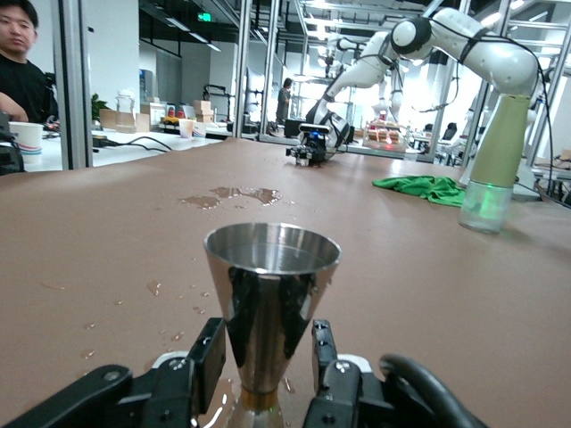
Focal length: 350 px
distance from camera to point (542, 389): 23.6 centimeters
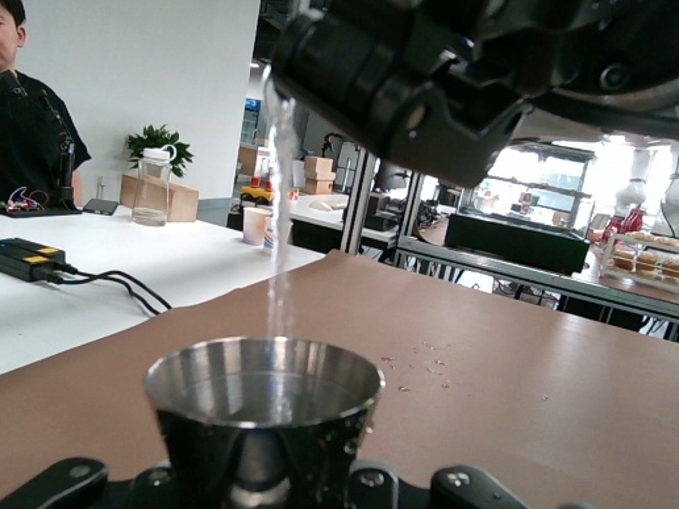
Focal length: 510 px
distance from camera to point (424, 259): 189.9 centimeters
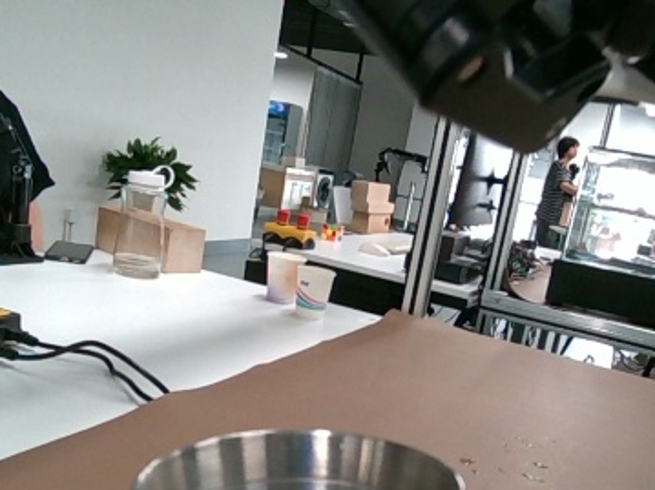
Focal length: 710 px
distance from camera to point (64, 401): 70.7 centimeters
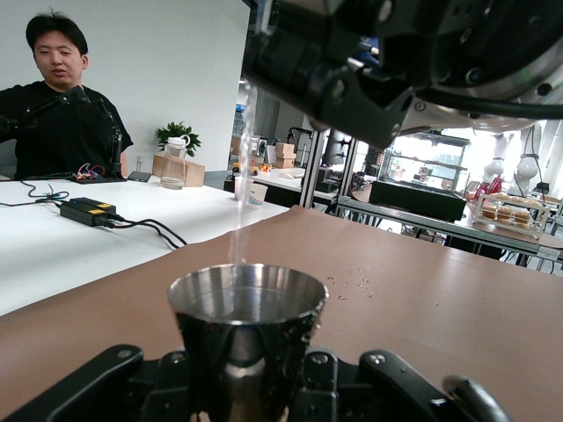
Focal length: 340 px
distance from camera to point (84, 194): 100.5 centimeters
